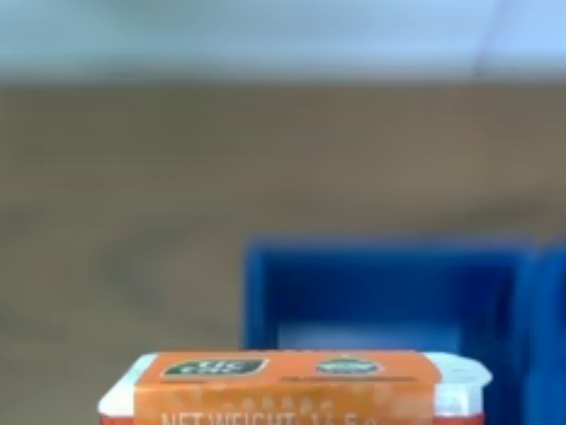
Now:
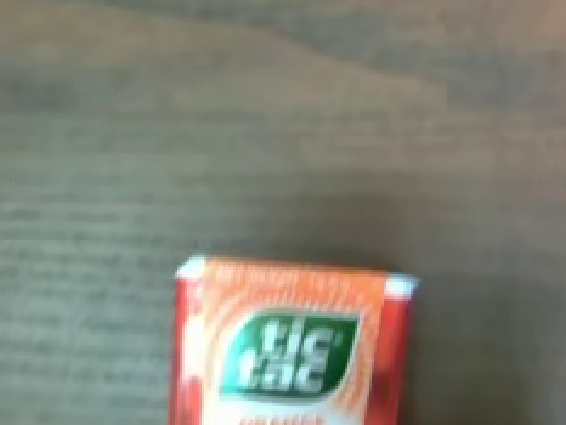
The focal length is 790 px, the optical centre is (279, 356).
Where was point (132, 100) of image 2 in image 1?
out of view
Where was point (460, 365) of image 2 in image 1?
out of view
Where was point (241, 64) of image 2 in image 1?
out of view
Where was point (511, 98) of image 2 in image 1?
out of view
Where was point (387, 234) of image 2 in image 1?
out of view
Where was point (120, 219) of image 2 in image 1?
out of view
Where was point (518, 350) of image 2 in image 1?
out of view
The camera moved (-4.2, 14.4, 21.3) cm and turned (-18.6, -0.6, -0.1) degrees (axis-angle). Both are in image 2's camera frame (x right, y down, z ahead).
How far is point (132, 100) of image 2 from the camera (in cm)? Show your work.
Match in image 1: out of view, so can't triangulate
Depth by eye: about 13.9 cm
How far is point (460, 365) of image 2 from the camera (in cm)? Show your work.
Match in image 1: out of view, so can't triangulate
Depth by eye: about 14.1 cm
